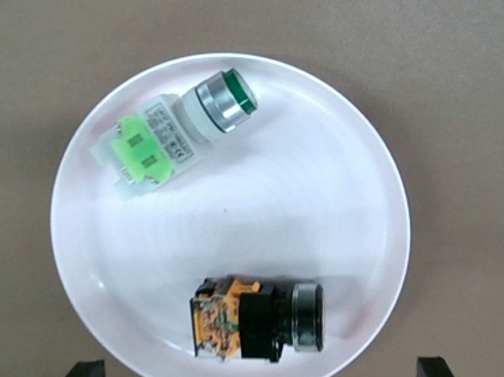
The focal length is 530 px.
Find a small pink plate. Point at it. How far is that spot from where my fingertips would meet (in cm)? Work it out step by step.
Where the fingertips would meet: pixel (261, 368), depth: about 16.4 cm
Small pink plate: pixel (383, 188), depth: about 26.9 cm
Forward = object depth - fingertip depth = 26.9 - 16.4 = 10.5 cm
Right of the fingertips: about 5.5 cm
Down from the fingertips: about -5.4 cm
Straight-line distance = sqrt(forward^2 + right^2 + down^2) = sqrt(10.5^2 + 5.5^2 + (-5.4)^2) = 13.0 cm
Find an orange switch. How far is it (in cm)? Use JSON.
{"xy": [258, 319], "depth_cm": 26.3}
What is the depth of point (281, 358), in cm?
29.0
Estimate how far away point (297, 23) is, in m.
0.265
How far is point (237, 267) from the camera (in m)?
0.290
